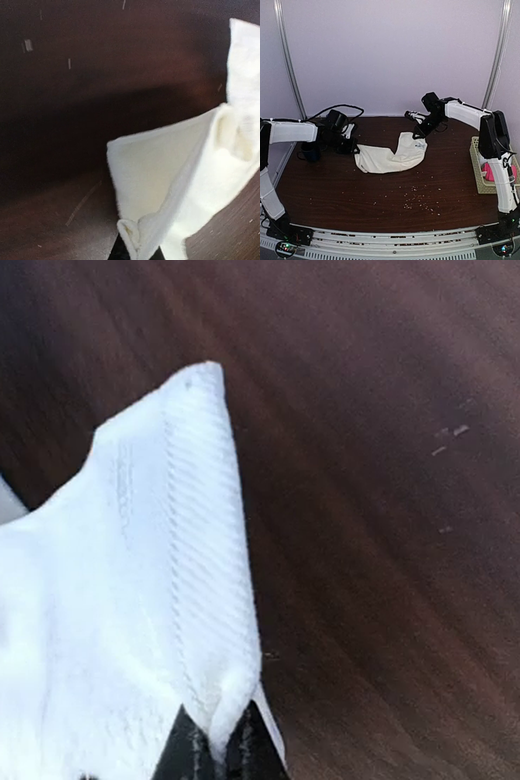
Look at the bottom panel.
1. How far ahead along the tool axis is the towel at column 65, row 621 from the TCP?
Estimated 2.9 in.
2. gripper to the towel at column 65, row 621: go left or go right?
That's left.
